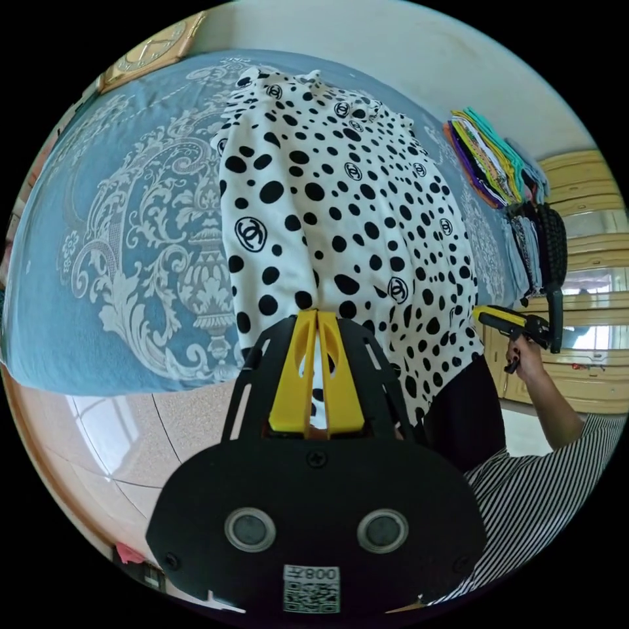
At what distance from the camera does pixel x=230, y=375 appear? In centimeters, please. Close to 26.8 centimeters.
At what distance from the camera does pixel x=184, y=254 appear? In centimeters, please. Close to 23.4 centimeters.
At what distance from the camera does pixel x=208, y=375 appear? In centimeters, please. Close to 25.1 centimeters.
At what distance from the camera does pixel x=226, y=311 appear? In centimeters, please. Close to 25.7 centimeters.
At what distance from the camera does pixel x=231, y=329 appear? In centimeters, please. Close to 25.7 centimeters.
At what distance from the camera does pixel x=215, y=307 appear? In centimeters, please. Close to 25.1 centimeters.
